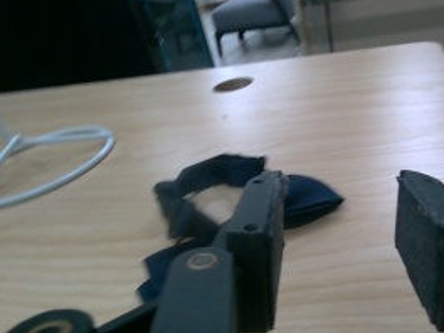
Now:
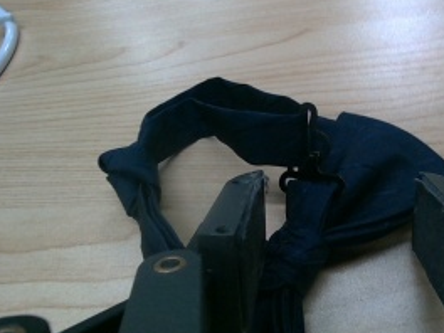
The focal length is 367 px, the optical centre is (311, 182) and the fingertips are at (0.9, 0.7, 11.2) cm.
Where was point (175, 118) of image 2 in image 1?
[199, 172]
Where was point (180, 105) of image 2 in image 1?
[202, 169]
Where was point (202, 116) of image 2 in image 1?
[215, 176]
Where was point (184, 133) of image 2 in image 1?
[204, 181]
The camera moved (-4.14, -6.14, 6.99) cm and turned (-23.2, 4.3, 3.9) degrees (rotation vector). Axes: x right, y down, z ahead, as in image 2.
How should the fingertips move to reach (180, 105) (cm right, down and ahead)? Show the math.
In image 1: (202, 169)
Lens distortion: small
Corrected for the turn = (202, 169) rotated by (23.2, -4.3, -3.9) degrees = (152, 16)
Disparity in y = 16 − 105 = -89 px
Pixels from centre = 16 − 182 = -166 px
Depth = (focal length × move down − pixels from centre × move ahead) ÷ disparity = (367 × (-6.14) − (-166) × 6.99) ÷ (-89) = (-2253.38 − (-1160.34)) ÷ (-89) = -1093.04 ÷ (-89) = 12.3 cm
Right of the camera = (x − centre x) × depth ÷ focal length = (180 − 311) × 12.3 ÷ 367 = -4.4 cm
Down from the camera = (y − centre y) × depth ÷ focal length = (105 − 182) × 12.3 ÷ 367 = -2.6 cm
Offset = (right, down, depth) − fingertips = (-4.4, -2.6, 12.3) − (0.9, 0.7, 11.2) = (-5.3, -3.3, 1.1) cm
Is that point where the fingertips would close? no
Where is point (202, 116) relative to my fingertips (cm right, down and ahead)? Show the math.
In image 1: (215, 176)
Lens distortion: small
Corrected for the turn = (215, 176) rotated by (23.2, -4.3, -3.9) degrees = (168, 24)
Disparity in y = 24 − 116 = -92 px
Pixels from centre = 24 − 182 = -158 px
Depth = (focal length × move down − pixels from centre × move ahead) ÷ disparity = (367 × (-6.14) − (-158) × 6.99) ÷ (-92) = (-2253.38 − (-1104.42)) ÷ (-92) = -1148.96 ÷ (-92) = 12.5 cm
Right of the camera = (x − centre x) × depth ÷ focal length = (202 − 311) × 12.5 ÷ 367 = -3.7 cm
Down from the camera = (y − centre y) × depth ÷ focal length = (116 − 182) × 12.5 ÷ 367 = -2.2 cm
Offset = (right, down, depth) − fingertips = (-3.7, -2.2, 12.5) − (0.9, 0.7, 11.2) = (-4.6, -2.9, 1.3) cm
Is that point where the fingertips would close? no
